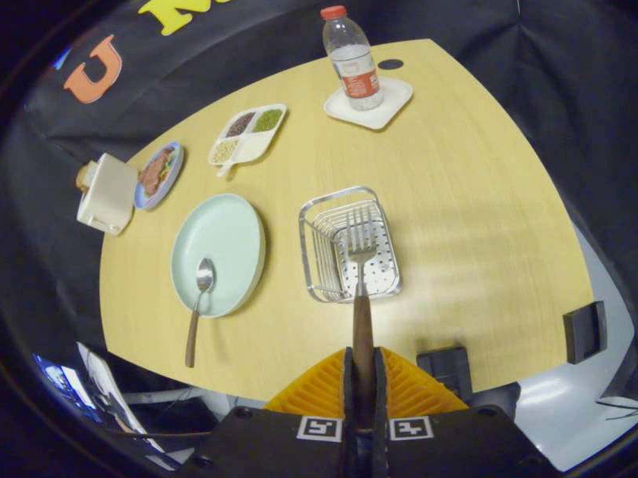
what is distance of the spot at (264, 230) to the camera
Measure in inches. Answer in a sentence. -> The spot at (264, 230) is at a depth of 14.6 in.
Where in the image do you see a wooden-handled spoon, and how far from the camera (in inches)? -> (193, 336), 11.8 in
